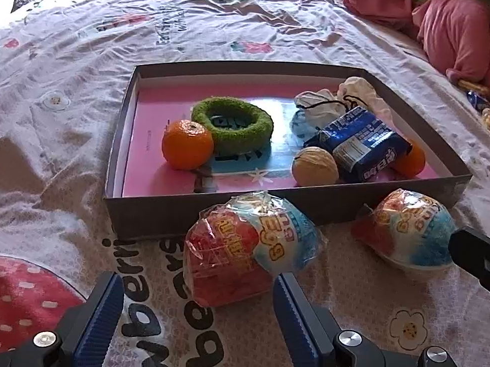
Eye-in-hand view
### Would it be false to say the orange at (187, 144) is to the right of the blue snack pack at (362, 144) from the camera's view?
yes

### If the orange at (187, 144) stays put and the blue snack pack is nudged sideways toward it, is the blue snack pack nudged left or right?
left

